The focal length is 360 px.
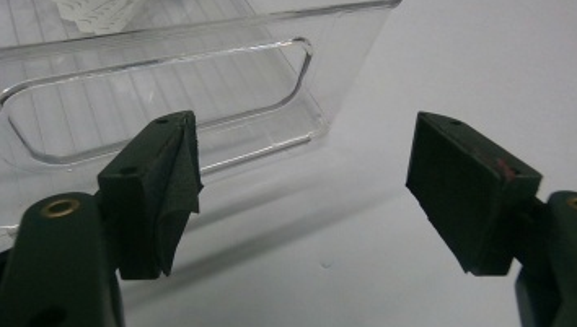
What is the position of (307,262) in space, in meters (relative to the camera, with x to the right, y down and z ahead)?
(0.007, 0.040, 0.141)

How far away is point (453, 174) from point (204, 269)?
0.092m

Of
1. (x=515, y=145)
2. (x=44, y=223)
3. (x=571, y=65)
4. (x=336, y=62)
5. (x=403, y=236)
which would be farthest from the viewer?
(x=571, y=65)

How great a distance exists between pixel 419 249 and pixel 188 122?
0.114 metres

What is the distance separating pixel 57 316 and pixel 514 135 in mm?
236

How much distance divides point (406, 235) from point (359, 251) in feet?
0.083

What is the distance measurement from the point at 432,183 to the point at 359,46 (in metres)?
0.058

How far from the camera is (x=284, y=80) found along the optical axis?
19.2 cm

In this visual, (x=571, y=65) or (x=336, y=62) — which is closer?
(x=336, y=62)

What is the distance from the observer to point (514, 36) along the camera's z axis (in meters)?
0.276

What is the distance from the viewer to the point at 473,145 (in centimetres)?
8.6

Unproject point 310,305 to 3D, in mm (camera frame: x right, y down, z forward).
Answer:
(8, 53, 133)

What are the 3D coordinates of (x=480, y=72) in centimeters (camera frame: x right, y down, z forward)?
(13.0, -6.2, 23.9)

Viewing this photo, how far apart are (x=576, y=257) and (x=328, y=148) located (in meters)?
0.121

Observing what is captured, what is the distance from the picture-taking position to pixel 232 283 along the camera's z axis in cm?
13.1

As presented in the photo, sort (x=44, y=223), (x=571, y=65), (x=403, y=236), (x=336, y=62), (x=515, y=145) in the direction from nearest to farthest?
(x=44, y=223)
(x=336, y=62)
(x=403, y=236)
(x=515, y=145)
(x=571, y=65)

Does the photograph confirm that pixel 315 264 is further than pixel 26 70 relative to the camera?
Yes

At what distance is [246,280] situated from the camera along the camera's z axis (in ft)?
0.435

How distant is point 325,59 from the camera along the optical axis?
0.124 m

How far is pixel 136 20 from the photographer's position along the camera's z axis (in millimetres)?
192

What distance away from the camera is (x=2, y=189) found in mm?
130

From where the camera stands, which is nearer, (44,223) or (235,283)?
(44,223)

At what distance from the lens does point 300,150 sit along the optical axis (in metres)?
0.170
